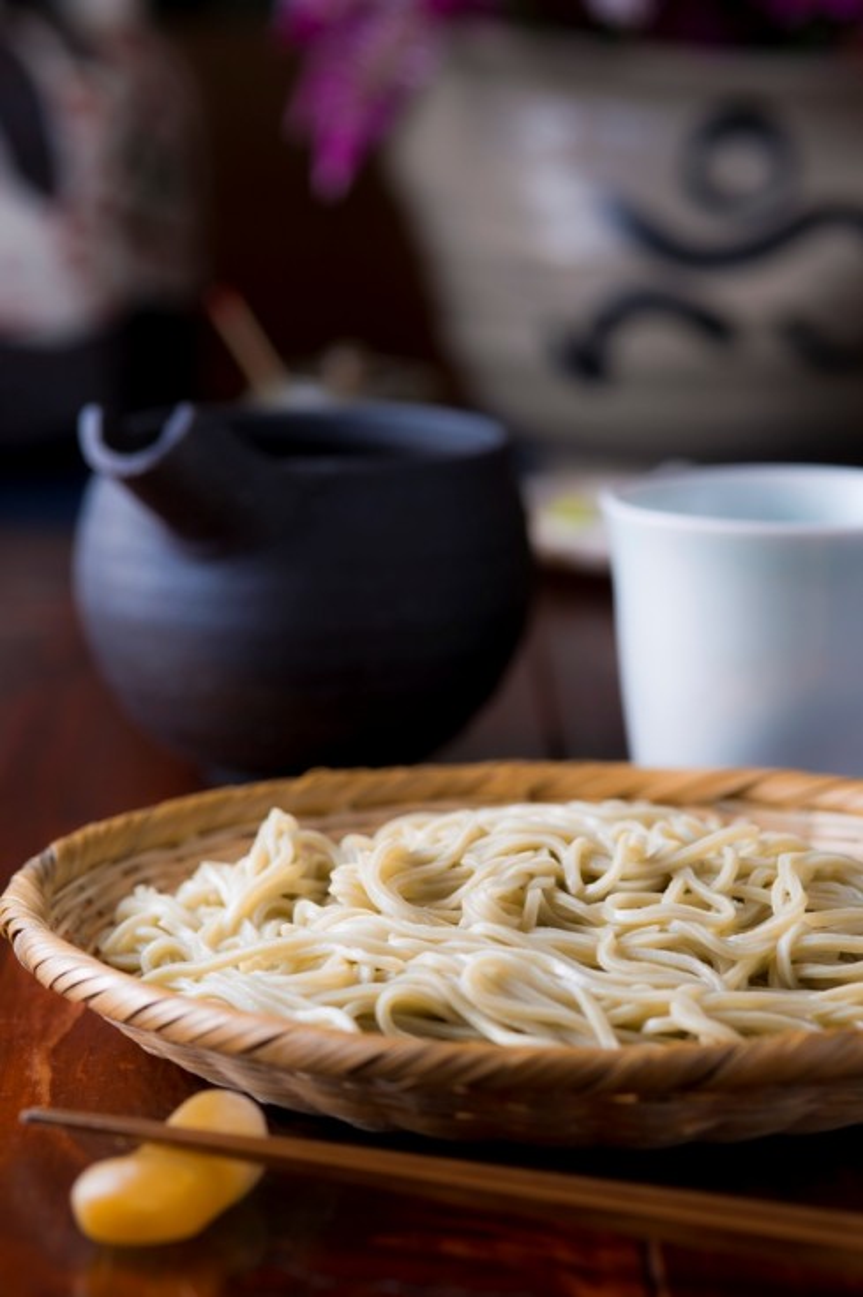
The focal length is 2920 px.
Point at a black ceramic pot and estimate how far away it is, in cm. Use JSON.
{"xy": [300, 577], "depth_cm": 79.5}
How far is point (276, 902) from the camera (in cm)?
65.4
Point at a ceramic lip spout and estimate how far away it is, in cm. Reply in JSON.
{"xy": [186, 472], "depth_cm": 76.8}
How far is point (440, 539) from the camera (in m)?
0.81
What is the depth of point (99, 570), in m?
0.82
